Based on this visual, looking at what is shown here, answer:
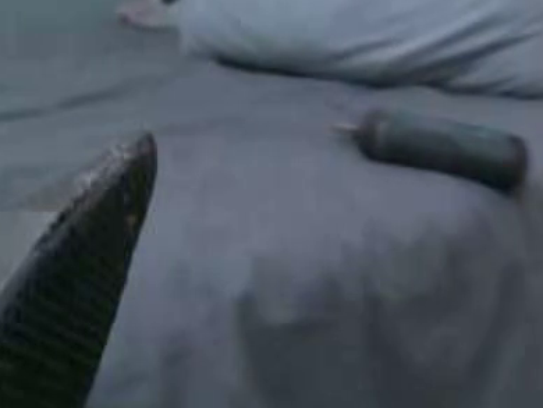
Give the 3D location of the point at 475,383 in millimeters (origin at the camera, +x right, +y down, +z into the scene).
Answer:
(168, 112, 560)

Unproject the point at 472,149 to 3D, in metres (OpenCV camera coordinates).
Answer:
(0.168, -0.034, 0.561)

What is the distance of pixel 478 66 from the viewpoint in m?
0.829

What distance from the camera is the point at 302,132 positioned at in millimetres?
705

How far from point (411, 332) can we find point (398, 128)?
155mm

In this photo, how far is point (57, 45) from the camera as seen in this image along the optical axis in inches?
49.07

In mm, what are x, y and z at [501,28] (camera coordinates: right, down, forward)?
(284, -163, 814)

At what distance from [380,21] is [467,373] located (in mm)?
438

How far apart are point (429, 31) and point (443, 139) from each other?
308mm

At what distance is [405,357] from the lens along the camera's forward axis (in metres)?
0.523

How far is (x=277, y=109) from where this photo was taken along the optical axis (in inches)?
31.30

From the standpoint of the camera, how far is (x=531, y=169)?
0.583 metres

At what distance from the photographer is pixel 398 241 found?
0.515 m

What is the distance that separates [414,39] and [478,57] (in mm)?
85

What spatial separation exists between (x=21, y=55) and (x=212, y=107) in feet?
1.587

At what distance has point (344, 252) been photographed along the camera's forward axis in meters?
0.508

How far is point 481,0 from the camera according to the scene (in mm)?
827

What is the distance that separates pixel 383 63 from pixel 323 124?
19.9 centimetres
